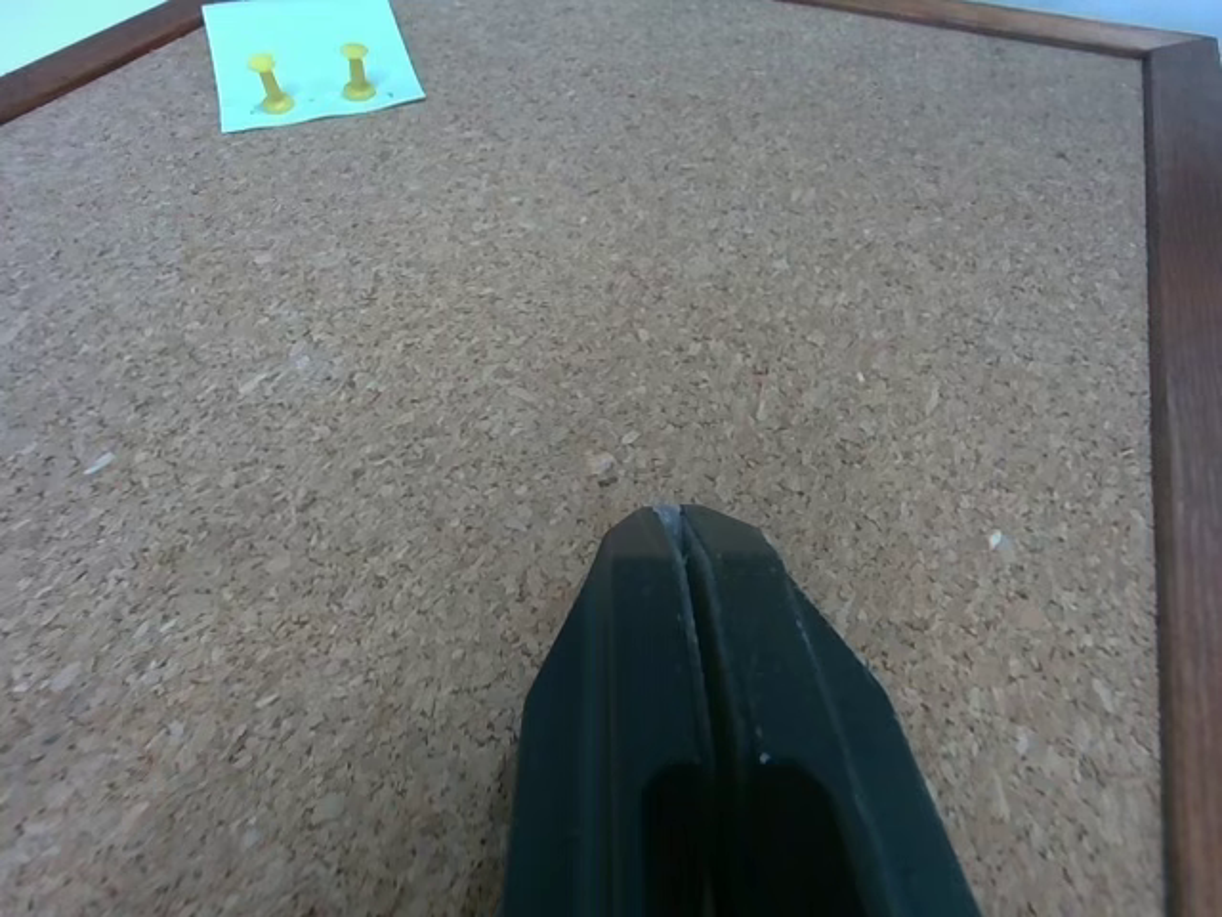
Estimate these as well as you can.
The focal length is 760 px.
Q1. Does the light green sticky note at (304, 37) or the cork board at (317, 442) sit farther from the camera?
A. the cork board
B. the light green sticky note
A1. B

